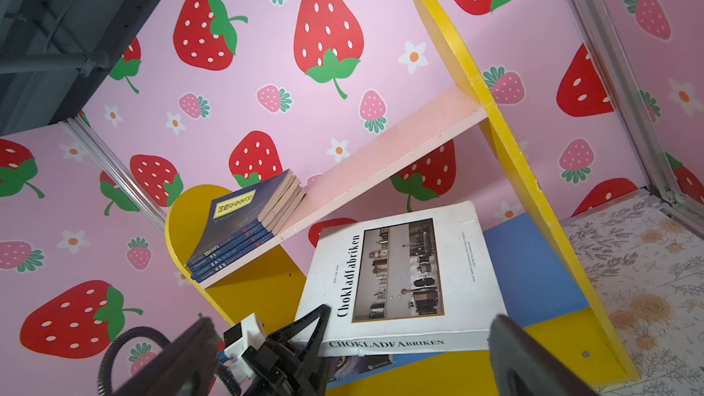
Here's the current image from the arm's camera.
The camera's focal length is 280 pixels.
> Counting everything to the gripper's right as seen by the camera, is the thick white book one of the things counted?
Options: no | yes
yes
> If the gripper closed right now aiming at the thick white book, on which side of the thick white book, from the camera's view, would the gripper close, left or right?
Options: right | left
left
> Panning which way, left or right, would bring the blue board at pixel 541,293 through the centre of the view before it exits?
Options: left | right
right
